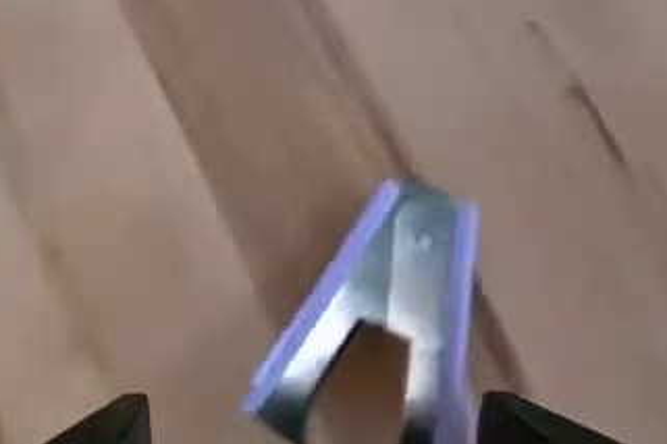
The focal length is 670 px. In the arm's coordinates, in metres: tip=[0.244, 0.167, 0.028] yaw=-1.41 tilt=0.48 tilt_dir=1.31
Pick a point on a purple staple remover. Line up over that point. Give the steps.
Purple staple remover: pixel (395, 283)
Where the gripper would land: (390, 362)
Gap right in the image: about 0.004 m
Gap up in the image: about 0.020 m
Image right, in the arm's axes = (cos(yaw), sin(yaw)) = (cos(-1.41), sin(-1.41)) = (0.160, -0.987)
Image up, in the arm's axes = (-sin(yaw), cos(yaw)) = (0.987, 0.160)
Move = gap right * image right + gap up * image up = 0.004 * (0.160, -0.987) + 0.020 * (0.987, 0.160) = (0.020, -0.001) m
Target = tip + move = (0.244, 0.167) + (0.020, -0.001) = (0.264, 0.166) m
Distance to move = sqrt(0.020^2 + (-0.001)^2) = 0.02002 m
Lined up before the move (within 0.02 m)? 0.02002 >= 0.02, so no
